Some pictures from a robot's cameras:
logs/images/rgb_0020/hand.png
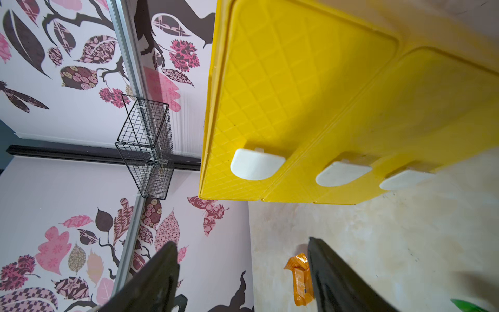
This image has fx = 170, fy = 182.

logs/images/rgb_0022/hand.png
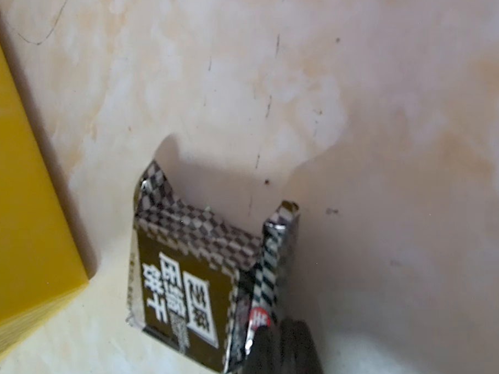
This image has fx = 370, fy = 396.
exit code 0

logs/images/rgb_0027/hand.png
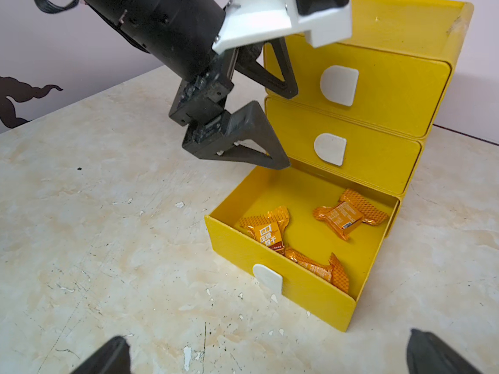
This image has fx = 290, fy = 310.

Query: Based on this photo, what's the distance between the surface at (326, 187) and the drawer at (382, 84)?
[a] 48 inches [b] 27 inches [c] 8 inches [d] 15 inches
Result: c
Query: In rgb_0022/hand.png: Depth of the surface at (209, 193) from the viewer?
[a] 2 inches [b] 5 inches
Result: b
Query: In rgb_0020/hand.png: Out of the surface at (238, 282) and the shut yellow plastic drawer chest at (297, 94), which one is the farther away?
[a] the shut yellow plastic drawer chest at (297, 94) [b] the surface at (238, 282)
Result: b
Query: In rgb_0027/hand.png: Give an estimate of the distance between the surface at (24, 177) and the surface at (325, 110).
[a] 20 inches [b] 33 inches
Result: a
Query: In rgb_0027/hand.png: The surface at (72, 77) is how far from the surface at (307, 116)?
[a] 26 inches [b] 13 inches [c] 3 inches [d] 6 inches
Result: a
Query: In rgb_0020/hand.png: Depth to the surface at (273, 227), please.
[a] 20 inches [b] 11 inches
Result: a
